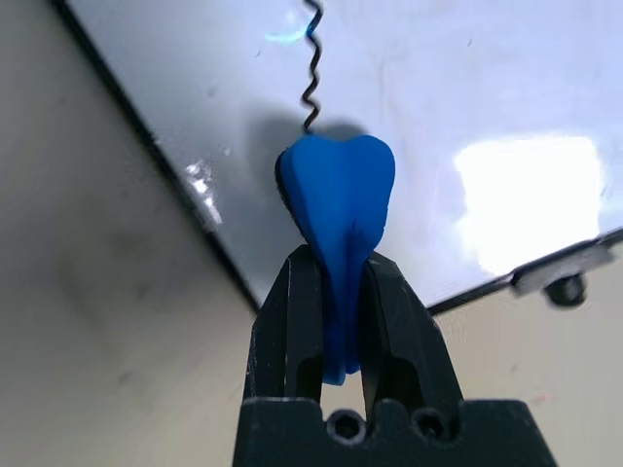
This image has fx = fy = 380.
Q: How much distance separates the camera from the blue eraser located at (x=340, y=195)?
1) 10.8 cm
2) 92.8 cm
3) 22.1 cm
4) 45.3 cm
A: 1)
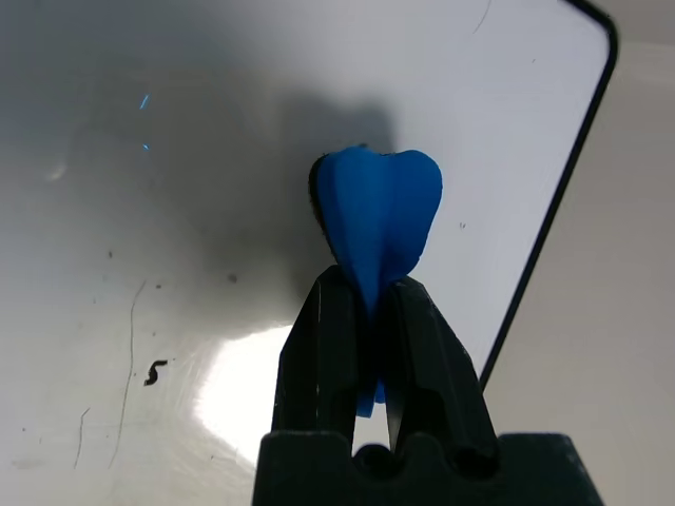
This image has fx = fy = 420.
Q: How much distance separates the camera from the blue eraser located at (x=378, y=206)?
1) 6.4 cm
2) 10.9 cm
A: 2)
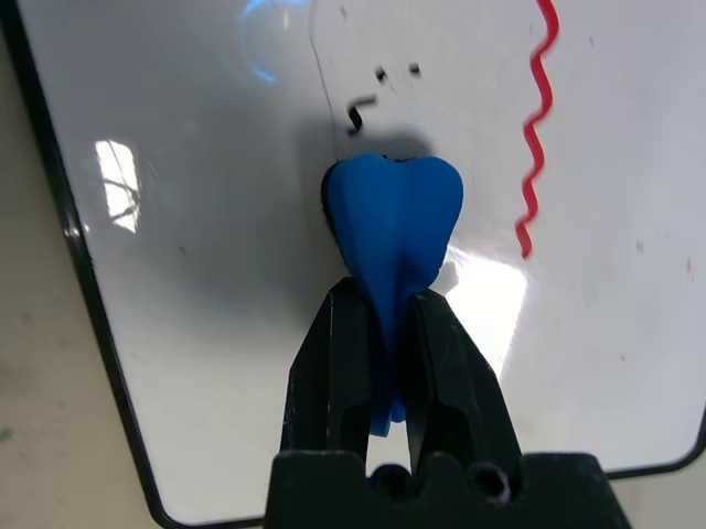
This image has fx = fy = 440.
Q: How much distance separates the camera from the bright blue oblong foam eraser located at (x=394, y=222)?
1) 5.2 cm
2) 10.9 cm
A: 2)
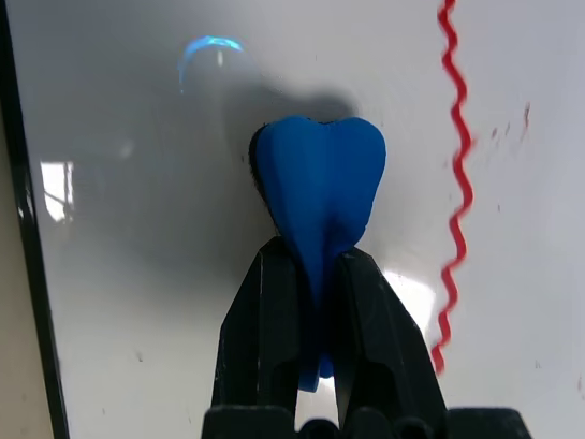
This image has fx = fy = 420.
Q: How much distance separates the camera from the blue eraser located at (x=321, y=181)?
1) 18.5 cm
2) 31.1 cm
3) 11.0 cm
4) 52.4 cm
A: 3)
